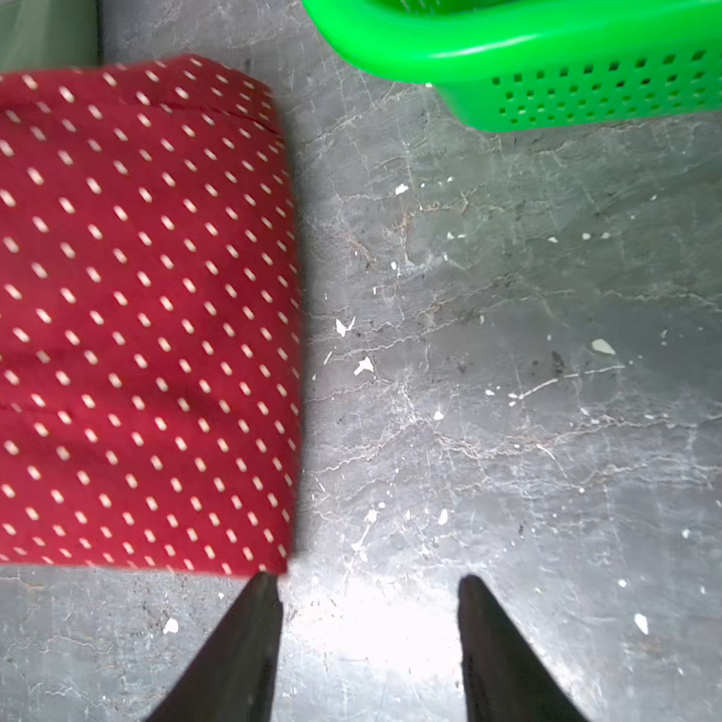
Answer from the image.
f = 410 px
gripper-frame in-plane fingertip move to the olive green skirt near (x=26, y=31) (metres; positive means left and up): (0.251, 0.157)
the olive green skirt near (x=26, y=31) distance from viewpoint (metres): 0.292
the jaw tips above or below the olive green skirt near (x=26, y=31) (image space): below
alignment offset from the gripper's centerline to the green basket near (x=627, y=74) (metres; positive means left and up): (-0.082, 0.107)
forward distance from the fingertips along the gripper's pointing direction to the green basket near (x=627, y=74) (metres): 0.094
